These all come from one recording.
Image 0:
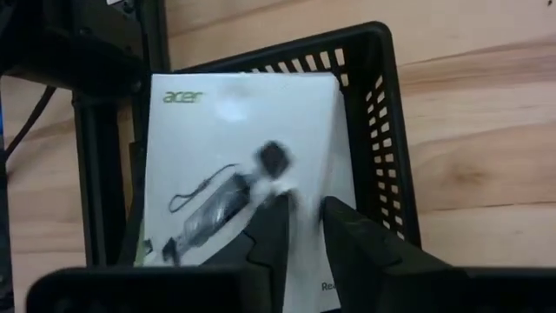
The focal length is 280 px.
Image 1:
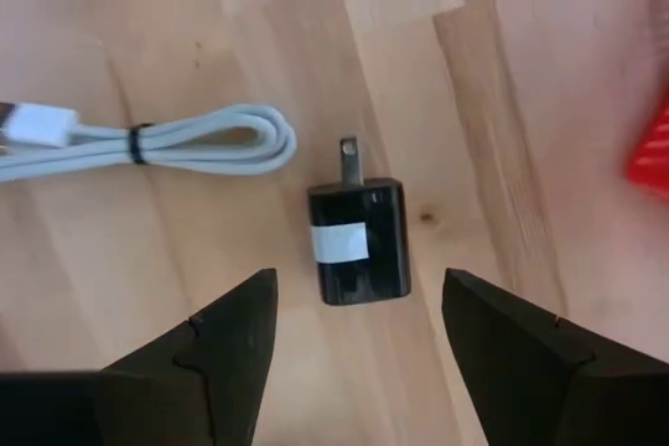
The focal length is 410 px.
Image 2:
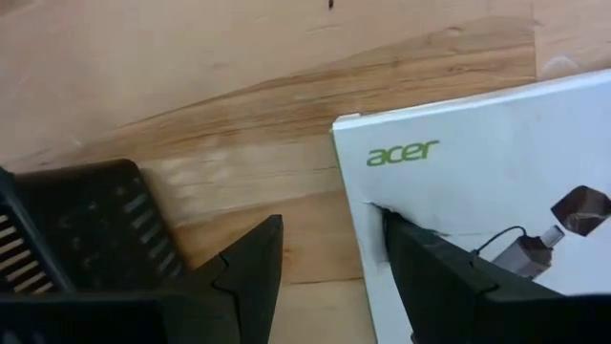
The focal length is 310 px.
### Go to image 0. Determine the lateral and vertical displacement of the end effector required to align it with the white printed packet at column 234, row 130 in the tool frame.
left: 3 cm, up: 3 cm

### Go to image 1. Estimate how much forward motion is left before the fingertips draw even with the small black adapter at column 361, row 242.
4 cm

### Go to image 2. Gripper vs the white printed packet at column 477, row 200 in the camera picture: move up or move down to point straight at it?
up

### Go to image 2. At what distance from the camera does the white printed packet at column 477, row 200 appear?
10 cm

